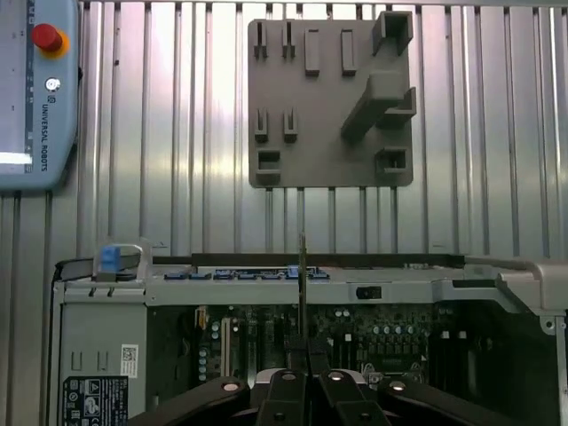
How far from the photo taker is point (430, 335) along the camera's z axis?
0.418 m

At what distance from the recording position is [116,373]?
0.269 meters

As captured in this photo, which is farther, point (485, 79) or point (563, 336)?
point (485, 79)

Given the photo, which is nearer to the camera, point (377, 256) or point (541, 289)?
point (541, 289)

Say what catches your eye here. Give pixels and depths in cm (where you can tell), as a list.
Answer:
- ram (303, 274)
- teach pendant (36, 89): 41.3 cm

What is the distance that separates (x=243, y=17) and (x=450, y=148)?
321 millimetres

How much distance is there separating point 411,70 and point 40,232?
1.700 ft

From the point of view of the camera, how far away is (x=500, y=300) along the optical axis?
0.289 meters

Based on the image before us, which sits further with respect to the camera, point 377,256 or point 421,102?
point 421,102

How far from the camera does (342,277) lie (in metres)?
0.308

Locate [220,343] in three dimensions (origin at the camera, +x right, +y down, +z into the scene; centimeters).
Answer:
(-7.3, 14.7, 41.1)

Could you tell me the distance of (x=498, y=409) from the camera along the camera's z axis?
362mm

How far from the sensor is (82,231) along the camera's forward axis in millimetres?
438

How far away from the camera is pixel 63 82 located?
1.358ft

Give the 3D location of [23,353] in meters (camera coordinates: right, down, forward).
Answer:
(-0.315, 0.165, 0.422)

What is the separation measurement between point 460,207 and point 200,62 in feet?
1.261

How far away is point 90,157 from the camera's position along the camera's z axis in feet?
1.454

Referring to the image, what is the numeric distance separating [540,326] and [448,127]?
10.70 inches
